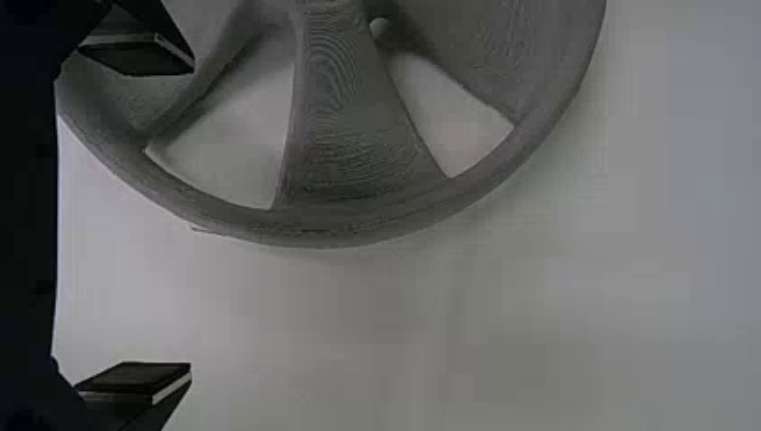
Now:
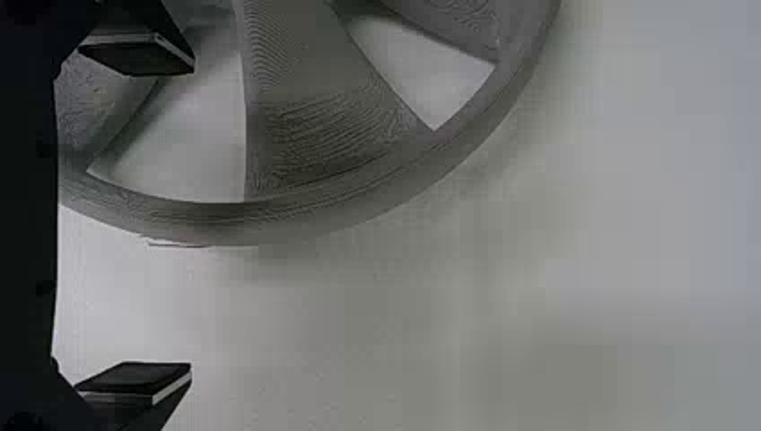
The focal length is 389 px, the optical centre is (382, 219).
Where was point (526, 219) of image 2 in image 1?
[510, 263]
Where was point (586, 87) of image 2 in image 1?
[589, 155]
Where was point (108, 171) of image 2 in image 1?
[161, 153]
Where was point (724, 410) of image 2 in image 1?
out of view
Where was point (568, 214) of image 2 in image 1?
[546, 266]
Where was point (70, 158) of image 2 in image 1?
[130, 138]
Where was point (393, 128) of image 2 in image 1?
[412, 168]
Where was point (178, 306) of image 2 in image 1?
[203, 279]
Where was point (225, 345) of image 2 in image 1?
[236, 319]
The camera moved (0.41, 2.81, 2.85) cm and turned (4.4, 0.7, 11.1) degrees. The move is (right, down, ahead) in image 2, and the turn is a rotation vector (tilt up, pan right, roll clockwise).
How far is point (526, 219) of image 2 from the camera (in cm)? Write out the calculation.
In image 1: (510, 263)
Lens distortion: small
Without the rotation = (510, 263) rotated by (-4.4, -0.7, -11.1) degrees = (515, 268)
Disparity in y = 268 - 219 = 49 px
Pixels from centre = 268 - 219 = 49 px
Depth = (focal length · move down - pixels from centre · move ahead) / disparity = (389 · 2.81 - 49 · 2.85) / 49 = (1093.09 - 139.65) / 49 = 953.44 / 49 = 19.5 cm
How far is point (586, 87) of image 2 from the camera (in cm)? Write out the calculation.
In image 1: (589, 155)
Lens distortion: small
Without the rotation = (589, 155) rotated by (-4.4, -0.7, -11.1) degrees = (567, 148)
Disparity in y = 148 - 87 = 61 px
Pixels from centre = 148 - 219 = -71 px
Depth = (focal length · move down - pixels from centre · move ahead) / disparity = (389 · 2.81 - (-71) · 2.85) / 61 = (1093.09 - (-202.35)) / 61 = 1295.44 / 61 = 21.2 cm
